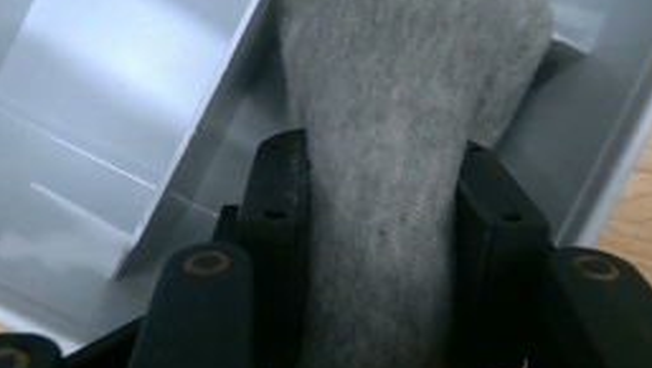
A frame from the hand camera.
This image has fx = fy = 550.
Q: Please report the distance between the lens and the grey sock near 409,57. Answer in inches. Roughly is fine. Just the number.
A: 3
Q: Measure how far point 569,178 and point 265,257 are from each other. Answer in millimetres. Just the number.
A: 51
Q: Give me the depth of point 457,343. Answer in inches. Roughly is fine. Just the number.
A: 3
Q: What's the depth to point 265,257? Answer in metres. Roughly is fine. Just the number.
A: 0.08
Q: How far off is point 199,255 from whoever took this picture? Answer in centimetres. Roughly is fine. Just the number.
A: 7
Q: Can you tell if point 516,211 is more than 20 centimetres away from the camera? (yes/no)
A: No
